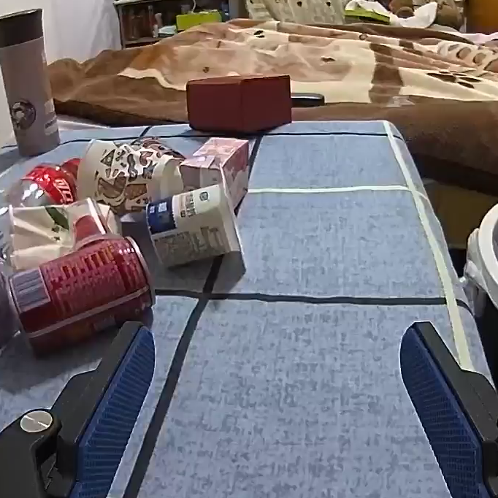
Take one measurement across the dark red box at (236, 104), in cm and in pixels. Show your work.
True size ≈ 13.3 cm
Opposite edges: (187, 105), (291, 103)
Size in the image = √((291 - 187)² + (105 - 103)²) = 104 px
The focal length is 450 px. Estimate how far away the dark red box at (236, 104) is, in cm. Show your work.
Depth = focal length · true size / size in the image = 450 · 13.3 / 104 = 57.5 cm
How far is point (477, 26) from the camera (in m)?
2.253
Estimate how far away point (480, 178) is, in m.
0.709
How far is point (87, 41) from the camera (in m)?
2.033
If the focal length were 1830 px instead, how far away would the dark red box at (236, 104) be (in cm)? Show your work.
Depth = focal length · true size / size in the image = 1830 · 13.3 / 104 = 234.0 cm
